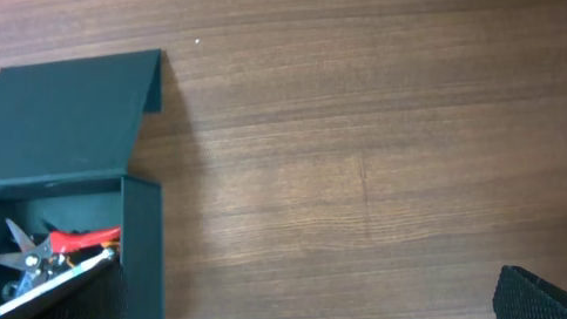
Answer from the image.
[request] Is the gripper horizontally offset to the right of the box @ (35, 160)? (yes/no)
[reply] yes
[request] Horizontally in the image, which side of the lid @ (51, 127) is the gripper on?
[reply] right
